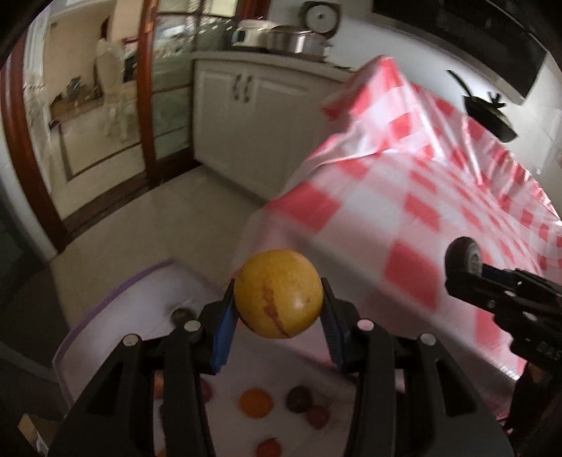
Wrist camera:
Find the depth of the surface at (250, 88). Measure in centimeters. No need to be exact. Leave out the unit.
78
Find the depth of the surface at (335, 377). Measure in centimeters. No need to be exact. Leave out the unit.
20
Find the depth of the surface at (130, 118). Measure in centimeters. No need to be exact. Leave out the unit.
156
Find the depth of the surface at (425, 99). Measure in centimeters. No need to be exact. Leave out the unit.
42
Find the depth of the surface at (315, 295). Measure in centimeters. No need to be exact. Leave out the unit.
9
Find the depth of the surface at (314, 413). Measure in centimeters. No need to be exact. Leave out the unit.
22
